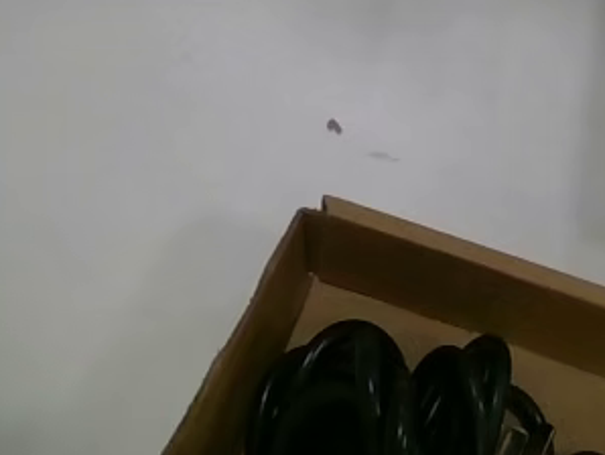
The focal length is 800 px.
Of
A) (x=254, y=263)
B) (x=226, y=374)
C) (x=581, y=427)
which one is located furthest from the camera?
(x=254, y=263)

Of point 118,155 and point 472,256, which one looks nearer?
point 472,256

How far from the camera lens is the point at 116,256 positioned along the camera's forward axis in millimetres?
295

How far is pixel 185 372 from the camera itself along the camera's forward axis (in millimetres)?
276

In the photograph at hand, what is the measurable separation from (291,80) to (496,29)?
0.094 metres

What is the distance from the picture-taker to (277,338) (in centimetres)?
25.9

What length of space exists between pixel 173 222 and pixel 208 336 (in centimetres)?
4.7

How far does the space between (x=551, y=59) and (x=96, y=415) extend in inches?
8.99

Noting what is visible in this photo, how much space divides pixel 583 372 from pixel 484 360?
5.5cm

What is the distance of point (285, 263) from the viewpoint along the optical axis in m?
0.247

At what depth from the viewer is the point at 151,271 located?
292mm

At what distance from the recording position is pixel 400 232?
0.235 metres

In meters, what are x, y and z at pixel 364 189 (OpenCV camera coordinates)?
(0.024, -0.015, 0.307)

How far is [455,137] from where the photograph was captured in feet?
1.040

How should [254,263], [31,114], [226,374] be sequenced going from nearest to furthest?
[226,374] → [254,263] → [31,114]

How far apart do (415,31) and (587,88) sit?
78 millimetres

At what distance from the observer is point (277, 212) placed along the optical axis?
0.993ft

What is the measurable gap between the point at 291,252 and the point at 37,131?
12.9 cm

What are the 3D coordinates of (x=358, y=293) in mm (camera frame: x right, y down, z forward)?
(19, 22, 275)

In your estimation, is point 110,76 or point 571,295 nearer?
point 571,295

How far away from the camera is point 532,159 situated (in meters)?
0.311

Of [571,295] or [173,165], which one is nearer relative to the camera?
[571,295]

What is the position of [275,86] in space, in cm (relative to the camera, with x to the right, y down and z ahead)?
(-1.1, -5.8, 32.8)
